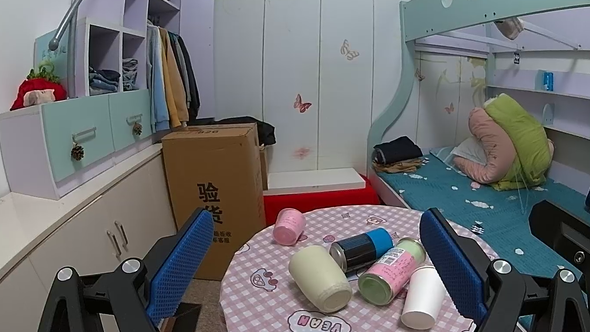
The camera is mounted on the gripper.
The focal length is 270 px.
- To put a marker next to the white paper cup near <423, 297> on the side nearest the cream cup near <319, 278>, should it go on the right or left of the white paper cup near <423, 297> in the photo?
- Left
- Under the rule 'ignore the white paper cup near <423, 297> unless it is the nearer of it and the pink cup near <289, 225> to the lens', is the white paper cup near <423, 297> ignored?
- No
